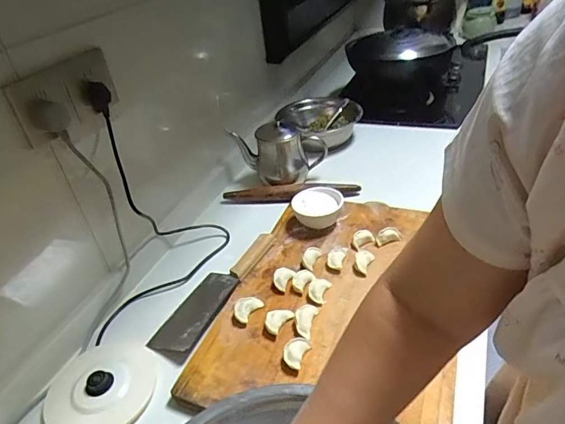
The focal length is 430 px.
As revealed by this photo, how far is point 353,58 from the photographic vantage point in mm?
1244

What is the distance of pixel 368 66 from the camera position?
4.055 ft

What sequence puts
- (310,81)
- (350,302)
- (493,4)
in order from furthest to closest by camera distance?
(493,4)
(310,81)
(350,302)

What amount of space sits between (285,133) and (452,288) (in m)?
0.689

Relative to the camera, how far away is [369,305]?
380 mm

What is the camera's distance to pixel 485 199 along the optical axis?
27.0 centimetres

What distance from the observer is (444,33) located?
1.692 meters

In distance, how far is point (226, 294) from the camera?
72.0 centimetres

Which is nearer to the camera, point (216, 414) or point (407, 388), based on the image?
point (407, 388)

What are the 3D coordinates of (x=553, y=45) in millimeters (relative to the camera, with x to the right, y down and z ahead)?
(135, -83, 214)

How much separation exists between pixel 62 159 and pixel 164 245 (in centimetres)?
26.6

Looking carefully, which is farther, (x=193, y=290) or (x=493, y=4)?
(x=493, y=4)

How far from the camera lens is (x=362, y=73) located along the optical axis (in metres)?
1.241

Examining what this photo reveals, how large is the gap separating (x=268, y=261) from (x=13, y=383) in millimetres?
437

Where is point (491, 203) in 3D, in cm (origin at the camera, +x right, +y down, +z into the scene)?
(13.0, -0.5, 26.6)

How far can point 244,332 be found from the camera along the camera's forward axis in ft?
2.163

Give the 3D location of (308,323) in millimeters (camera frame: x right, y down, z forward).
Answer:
(39, 169, 648)

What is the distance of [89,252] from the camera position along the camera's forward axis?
76.9 centimetres

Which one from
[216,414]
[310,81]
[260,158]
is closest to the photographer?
[216,414]

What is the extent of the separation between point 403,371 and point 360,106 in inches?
38.69

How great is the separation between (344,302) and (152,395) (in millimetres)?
316

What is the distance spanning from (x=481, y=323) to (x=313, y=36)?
4.906 ft

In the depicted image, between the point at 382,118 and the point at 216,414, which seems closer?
the point at 216,414
